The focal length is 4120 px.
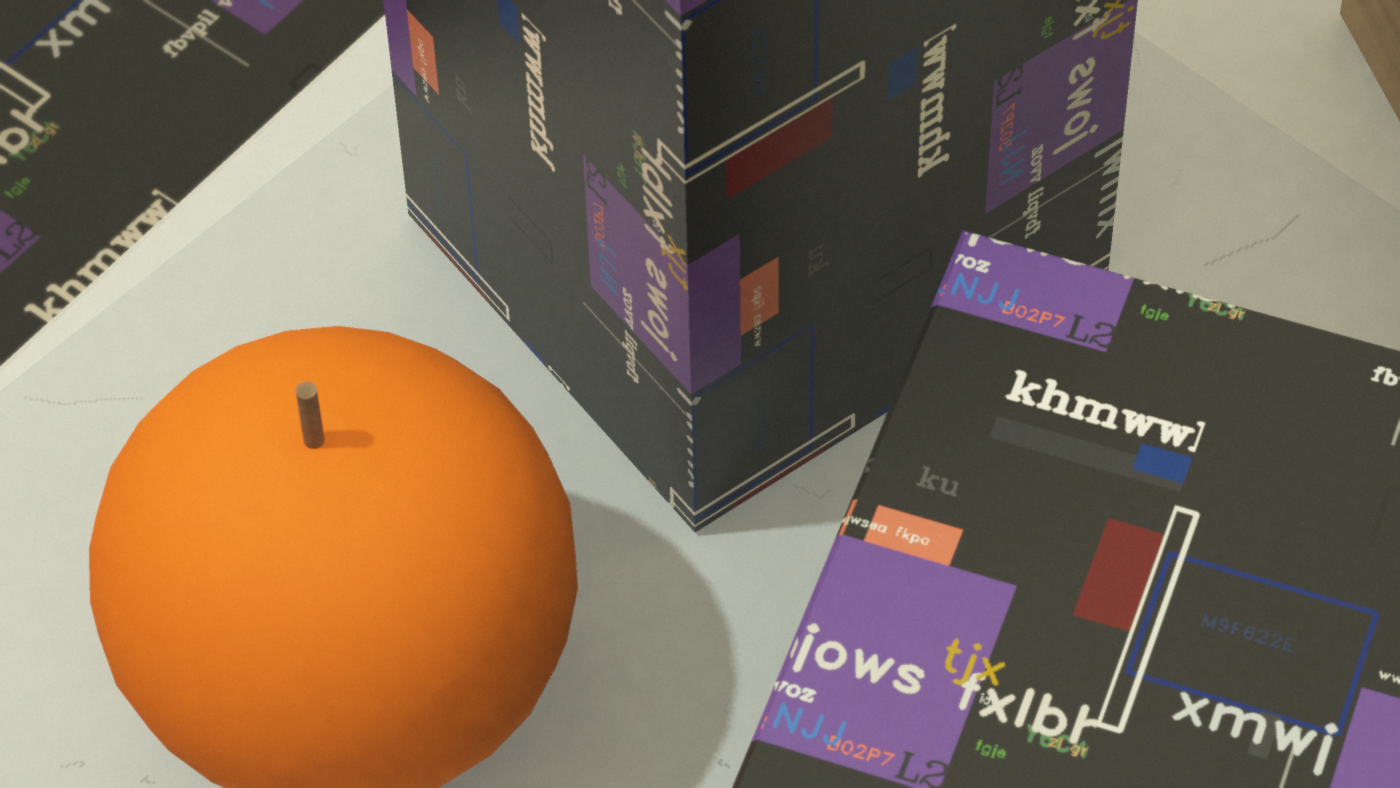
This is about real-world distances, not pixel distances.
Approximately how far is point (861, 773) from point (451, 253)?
0.480 ft

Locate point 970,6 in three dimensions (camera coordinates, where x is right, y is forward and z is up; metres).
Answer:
(0.032, 0.495, 0.047)

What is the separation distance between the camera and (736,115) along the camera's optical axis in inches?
18.83

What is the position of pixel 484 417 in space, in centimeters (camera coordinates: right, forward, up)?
(-2.6, 49.5, -0.3)

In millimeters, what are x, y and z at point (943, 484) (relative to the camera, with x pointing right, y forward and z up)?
(27, 465, -10)

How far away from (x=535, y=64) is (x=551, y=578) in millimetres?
63

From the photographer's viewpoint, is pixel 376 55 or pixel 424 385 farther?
pixel 376 55

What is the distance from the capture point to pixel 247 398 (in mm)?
490

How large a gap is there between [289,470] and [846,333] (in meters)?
0.084

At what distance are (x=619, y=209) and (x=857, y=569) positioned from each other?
6.8cm

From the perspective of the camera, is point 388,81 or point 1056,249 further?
point 388,81

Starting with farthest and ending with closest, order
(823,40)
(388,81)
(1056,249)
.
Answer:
(388,81), (1056,249), (823,40)

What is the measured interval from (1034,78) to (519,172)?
6.7 centimetres

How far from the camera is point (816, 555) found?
21.26 inches

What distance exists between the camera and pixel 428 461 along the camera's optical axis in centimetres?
48.5

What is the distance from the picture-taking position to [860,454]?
0.549 meters

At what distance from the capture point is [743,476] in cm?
53.9

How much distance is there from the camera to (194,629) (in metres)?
0.481

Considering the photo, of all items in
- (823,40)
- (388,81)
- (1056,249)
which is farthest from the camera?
(388,81)

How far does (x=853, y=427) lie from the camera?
0.549 m

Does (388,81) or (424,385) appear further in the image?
(388,81)

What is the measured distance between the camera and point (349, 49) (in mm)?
594

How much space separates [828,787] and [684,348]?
84 millimetres
